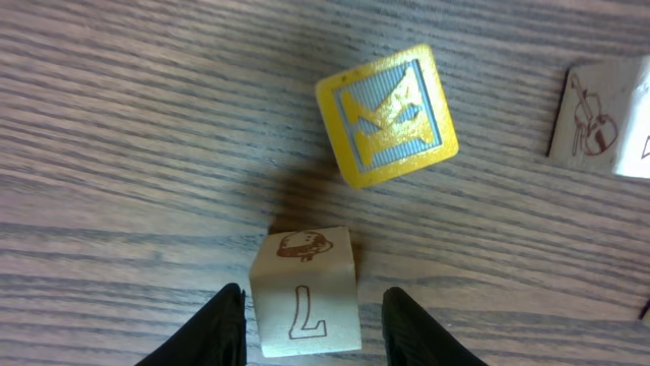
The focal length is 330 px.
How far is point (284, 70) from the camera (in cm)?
10.9
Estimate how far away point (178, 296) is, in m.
0.128
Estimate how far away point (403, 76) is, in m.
0.081
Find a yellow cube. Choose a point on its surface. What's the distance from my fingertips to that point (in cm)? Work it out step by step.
Where the fingertips would meet: at (321, 302), depth ≈ 9.5 cm
Yellow cube: at (382, 103), depth ≈ 8.2 cm
Forward = object depth - fingertip depth = 8.2 - 9.5 = -1.3 cm
Right of the fingertips ≈ 1.5 cm
Down from the fingertips ≈ -5.4 cm
Total distance = √(forward² + right² + down²) = √((-1.3)² + 1.5² + (-5.4)²) = 5.8 cm
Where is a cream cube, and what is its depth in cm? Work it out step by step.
Location: (303, 279)
Opposite edges: (252, 298), (356, 287)
Apparent span = √((356 - 252)² + (298 - 287)²) = 105 px
Real span ≈ 2.8 cm
Distance from the camera = focal length × real span / apparent span = 330 × 2.8 / 105 = 8.8 cm
